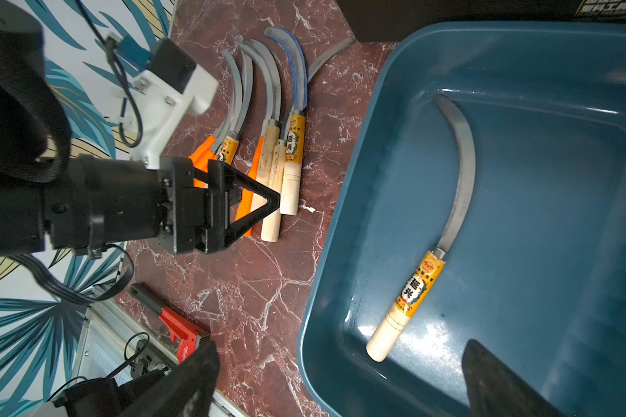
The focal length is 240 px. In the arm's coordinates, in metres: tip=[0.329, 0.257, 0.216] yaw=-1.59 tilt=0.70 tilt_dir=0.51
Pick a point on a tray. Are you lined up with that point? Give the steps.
Tray: at (561, 187)
Going straight down, the gripper lands at: (405, 286)
Offset right in the picture: about 0.143 m
Offset up in the picture: about 0.090 m
Picture right, in the arm's axes = (cos(yaw), sin(yaw)) = (cos(-1.59), sin(-1.59)) = (-0.019, -1.000)
Picture up, in the arm's axes = (-sin(yaw), cos(yaw)) = (1.000, -0.019)
Move = offset right * picture right + offset up * picture up = 0.143 * (-0.019, -1.000) + 0.090 * (1.000, -0.019) = (0.087, -0.145) m
Goal = tip + move = (0.329, 0.257) + (0.087, -0.145) = (0.416, 0.112) m
Length of the move = sqrt(0.087^2 + (-0.145)^2) = 0.169 m
Lined up (within 0.02 m)? 0.169 >= 0.02, so no
